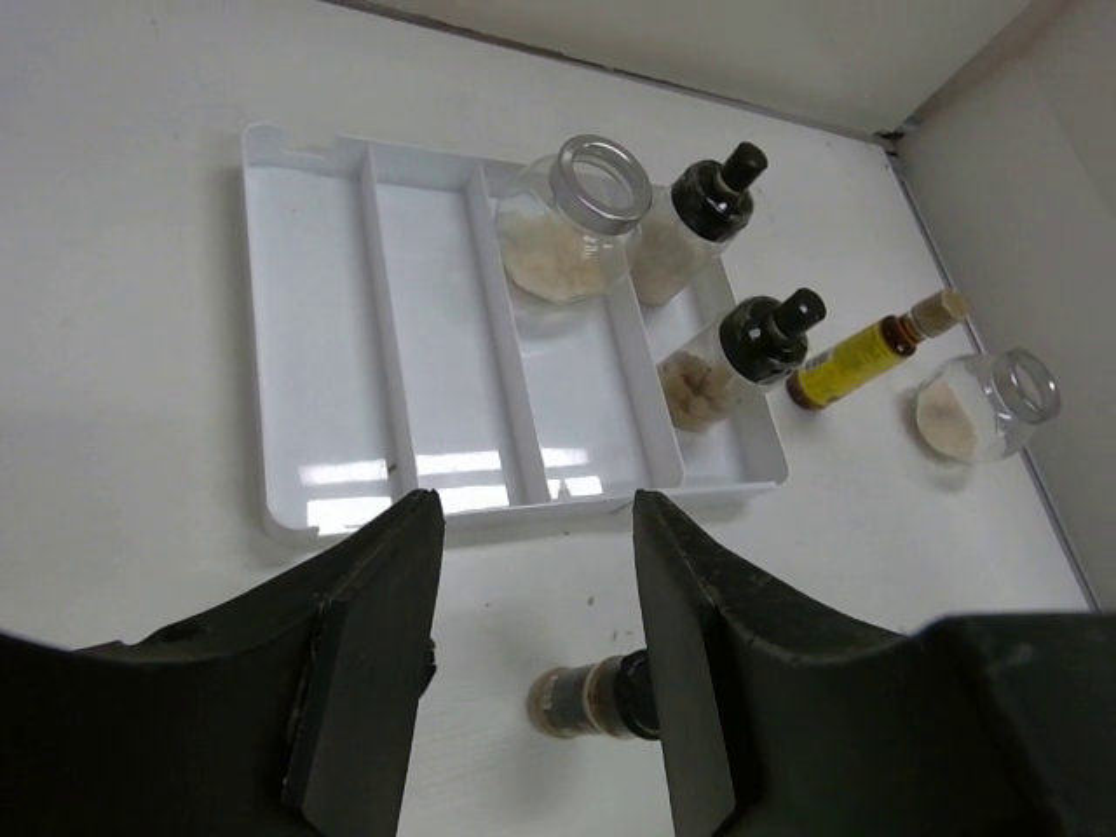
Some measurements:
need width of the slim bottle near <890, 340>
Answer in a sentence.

I'd estimate 0.04 m.

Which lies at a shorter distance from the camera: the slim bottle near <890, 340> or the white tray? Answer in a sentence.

It looks like the white tray is nearer.

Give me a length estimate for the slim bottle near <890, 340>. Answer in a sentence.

It's 0.16 m long.

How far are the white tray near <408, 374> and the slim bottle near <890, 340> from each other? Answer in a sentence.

It comes to 0.36 m.

